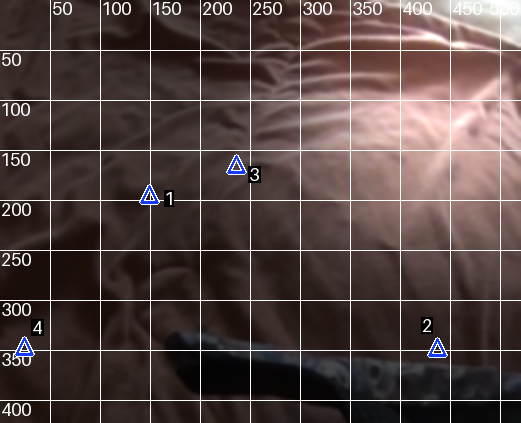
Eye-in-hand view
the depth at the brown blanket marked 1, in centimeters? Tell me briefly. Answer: About 33.7cm from the camera.
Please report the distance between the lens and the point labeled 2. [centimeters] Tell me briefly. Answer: It's about 27.4cm away.
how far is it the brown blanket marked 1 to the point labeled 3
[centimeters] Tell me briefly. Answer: Approximately 7.5cm.
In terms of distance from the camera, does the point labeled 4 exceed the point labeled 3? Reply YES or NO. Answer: NO
